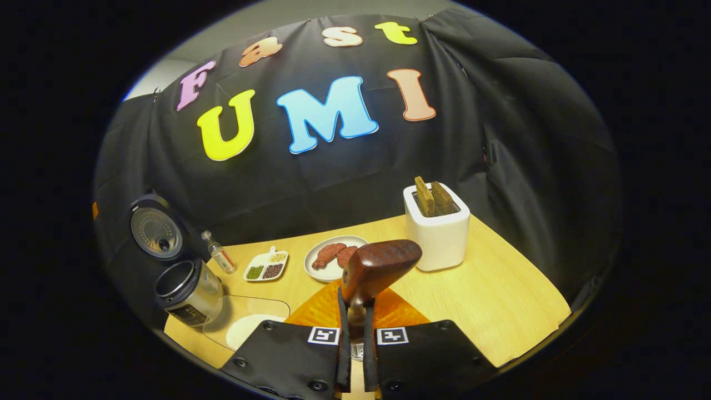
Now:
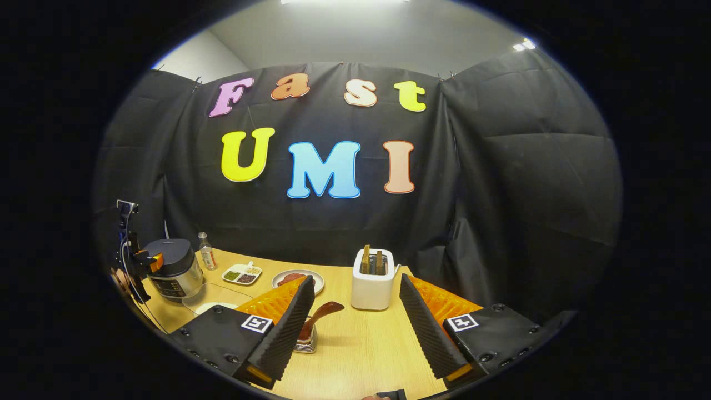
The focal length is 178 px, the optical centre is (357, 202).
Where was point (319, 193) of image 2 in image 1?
[328, 138]
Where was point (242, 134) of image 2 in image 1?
[218, 109]
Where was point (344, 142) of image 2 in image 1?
[341, 78]
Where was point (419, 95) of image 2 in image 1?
[405, 32]
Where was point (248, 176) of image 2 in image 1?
[238, 147]
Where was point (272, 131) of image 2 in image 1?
[251, 92]
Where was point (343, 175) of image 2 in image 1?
[352, 111]
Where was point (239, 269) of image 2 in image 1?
[261, 261]
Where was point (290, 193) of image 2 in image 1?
[293, 149]
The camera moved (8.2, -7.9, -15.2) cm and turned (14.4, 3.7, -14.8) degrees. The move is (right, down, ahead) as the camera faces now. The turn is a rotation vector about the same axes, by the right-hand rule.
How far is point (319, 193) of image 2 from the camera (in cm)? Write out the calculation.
Match in image 1: (328, 138)
Lens distortion: too large to triangulate
Depth ≈ 81.9 cm
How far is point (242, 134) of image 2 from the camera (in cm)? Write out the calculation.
Match in image 1: (218, 109)
Lens distortion: too large to triangulate
Depth ≈ 74.3 cm
